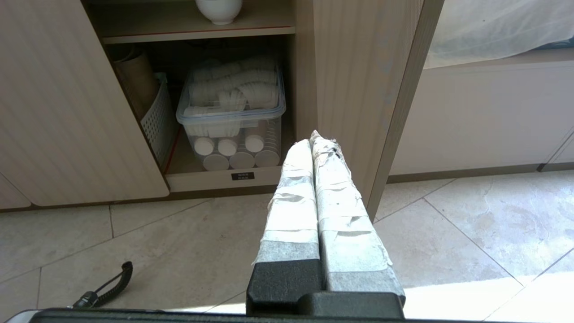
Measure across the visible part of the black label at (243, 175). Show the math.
Actual size ≈ 6.8 cm
Edges: (232, 177), (254, 175)
Size in the image = sqrt((254 - 232)^2 + (177 - 175)^2) = 22 px
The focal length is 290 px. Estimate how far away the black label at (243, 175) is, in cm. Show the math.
Depth = focal length * actual size / size in the image = 290 * 6.8 / 22 = 89.6 cm
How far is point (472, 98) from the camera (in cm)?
75.2
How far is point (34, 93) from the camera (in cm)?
62.0
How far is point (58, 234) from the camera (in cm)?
86.9
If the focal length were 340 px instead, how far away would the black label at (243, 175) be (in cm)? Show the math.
Depth = focal length * actual size / size in the image = 340 * 6.8 / 22 = 105.1 cm
